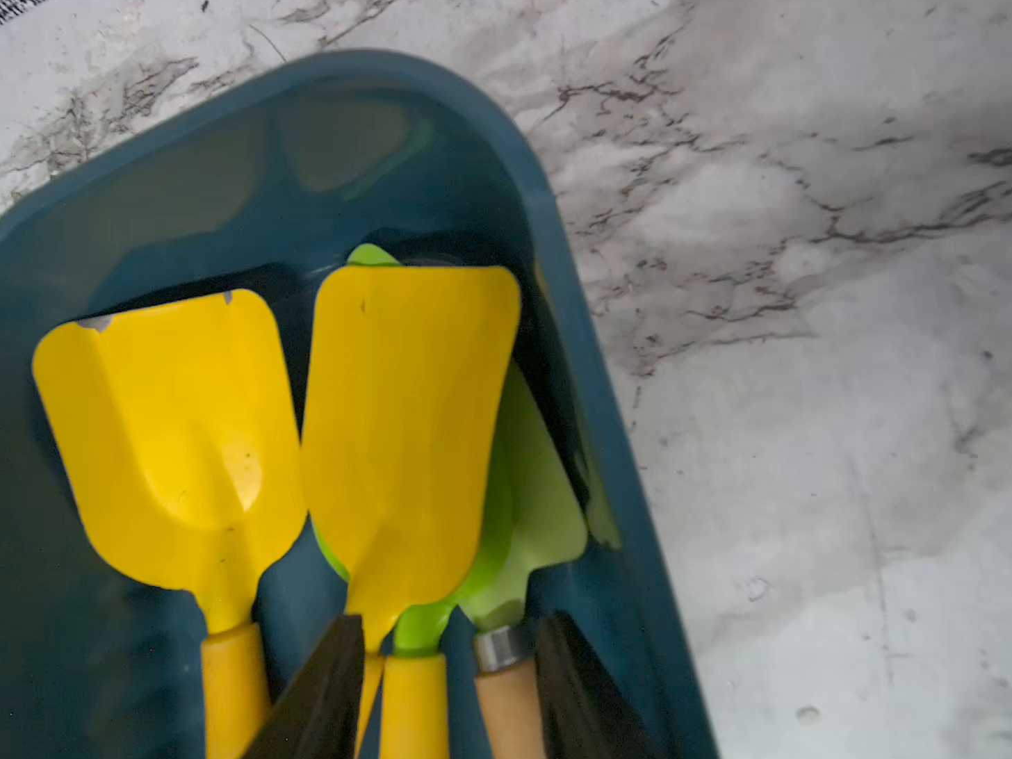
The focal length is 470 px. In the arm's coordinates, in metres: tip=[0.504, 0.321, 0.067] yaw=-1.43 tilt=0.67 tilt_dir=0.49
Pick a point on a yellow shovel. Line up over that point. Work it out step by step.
Yellow shovel: at (406, 437)
Spot straight below the gripper: (481, 600)
Offset right in the picture ~ -0.016 m
Offset up in the picture ~ 0.040 m
Picture right, in the arm's axes = (cos(yaw), sin(yaw)) = (cos(-1.43), sin(-1.43)) = (0.140, -0.990)
Picture up, in the arm's axes = (-sin(yaw), cos(yaw)) = (0.990, 0.140)
Move = offset right * picture right + offset up * picture up = -0.016 * (0.140, -0.990) + 0.040 * (0.990, 0.140) = (0.037, 0.021) m
Goal = tip + move = (0.504, 0.321) + (0.037, 0.021) = (0.541, 0.342) m
Distance to move = sqrt(0.037**2 + 0.021**2) = 0.043 m
Already lined up (within 0.02 m)? 0.043 >= 0.02, so no
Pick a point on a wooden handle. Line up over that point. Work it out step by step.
Wooden handle: at (510, 725)
Spot straight below the gripper: (481, 600)
Offset right in the picture ~ 0.008 m
Offset up in the picture ~ -0.026 m
Picture right, in the arm's axes = (cos(yaw), sin(yaw)) = (cos(-1.43), sin(-1.43)) = (0.140, -0.990)
Picture up, in the arm's axes = (-sin(yaw), cos(yaw)) = (0.990, 0.140)
Move = offset right * picture right + offset up * picture up = 0.008 * (0.140, -0.990) + (-0.026) * (0.990, 0.140) = (-0.025, -0.012) m
Goal = tip + move = (0.504, 0.321) + (-0.025, -0.012) = (0.479, 0.309) m
Distance to move = sqrt((-0.025)**2 + (-0.012)**2) = 0.028 m
Already lined up (within 0.02 m)? 0.028 >= 0.02, so no
